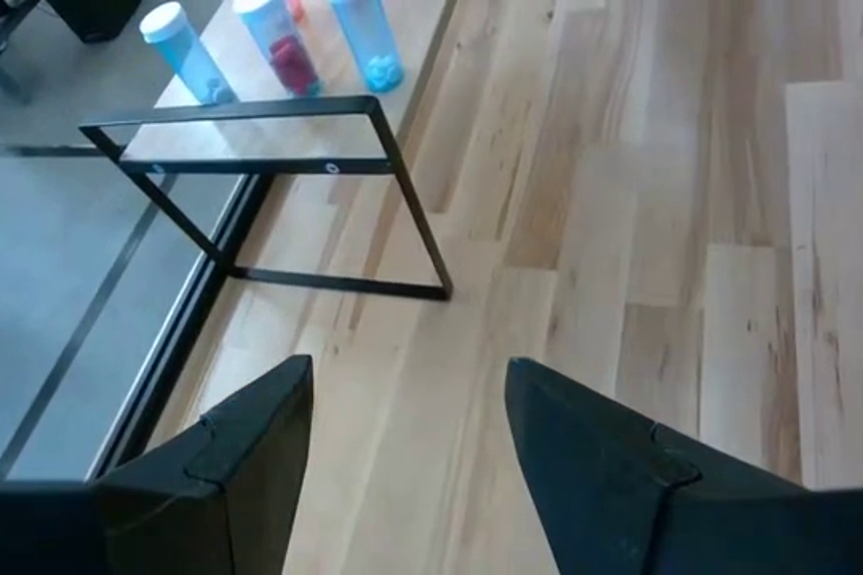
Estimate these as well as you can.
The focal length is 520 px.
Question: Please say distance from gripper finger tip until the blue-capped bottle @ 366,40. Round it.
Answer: about 0.21 m

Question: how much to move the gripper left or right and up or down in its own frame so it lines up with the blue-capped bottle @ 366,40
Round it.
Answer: 0.01 m left, 0.09 m up

